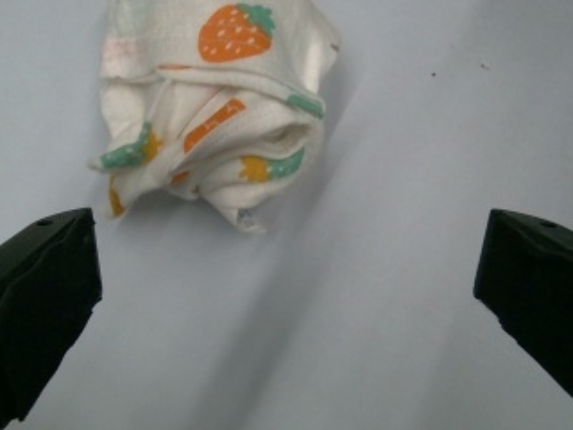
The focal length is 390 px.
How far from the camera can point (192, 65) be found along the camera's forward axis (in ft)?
0.43

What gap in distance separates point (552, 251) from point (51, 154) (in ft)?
0.63

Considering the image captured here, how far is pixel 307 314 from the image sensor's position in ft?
0.57

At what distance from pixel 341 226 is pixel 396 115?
61mm

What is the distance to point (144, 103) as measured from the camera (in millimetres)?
140

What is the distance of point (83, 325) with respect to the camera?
81mm

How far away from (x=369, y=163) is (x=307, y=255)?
0.05 meters

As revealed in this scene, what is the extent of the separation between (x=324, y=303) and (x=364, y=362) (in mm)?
30

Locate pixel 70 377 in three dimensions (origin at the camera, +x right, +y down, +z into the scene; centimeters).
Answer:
(-9.3, 7.0, 16.0)

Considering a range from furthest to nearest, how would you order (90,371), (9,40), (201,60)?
(9,40), (90,371), (201,60)

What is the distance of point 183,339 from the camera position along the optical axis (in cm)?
16.7

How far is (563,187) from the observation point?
192 millimetres

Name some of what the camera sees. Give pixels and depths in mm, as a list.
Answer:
- crumpled cloth [219,108]: 128 mm

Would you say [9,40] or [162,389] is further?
[9,40]

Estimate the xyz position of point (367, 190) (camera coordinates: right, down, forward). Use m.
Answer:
(0.038, -0.011, 0.184)

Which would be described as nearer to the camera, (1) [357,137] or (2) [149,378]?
(2) [149,378]

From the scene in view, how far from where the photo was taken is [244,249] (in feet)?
0.58

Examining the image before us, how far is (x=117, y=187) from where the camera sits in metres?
0.14
